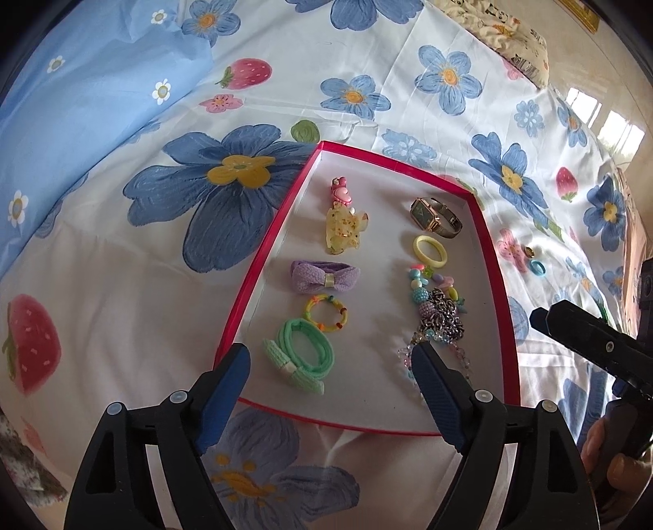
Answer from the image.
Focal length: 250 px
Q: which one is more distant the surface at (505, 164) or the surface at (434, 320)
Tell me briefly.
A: The surface at (505, 164) is the farther one.
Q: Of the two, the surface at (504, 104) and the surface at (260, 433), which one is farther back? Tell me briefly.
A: The surface at (504, 104).
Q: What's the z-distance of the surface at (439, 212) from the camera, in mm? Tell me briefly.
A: That's 283 millimeters.
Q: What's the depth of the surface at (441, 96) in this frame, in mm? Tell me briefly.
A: Roughly 404 millimeters.
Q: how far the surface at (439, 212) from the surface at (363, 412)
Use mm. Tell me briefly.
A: Around 246 millimeters.
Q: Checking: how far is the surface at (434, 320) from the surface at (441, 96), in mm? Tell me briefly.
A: It's about 513 millimeters.
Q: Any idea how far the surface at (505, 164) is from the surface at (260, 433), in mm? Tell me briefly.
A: Somewhere around 733 millimeters.
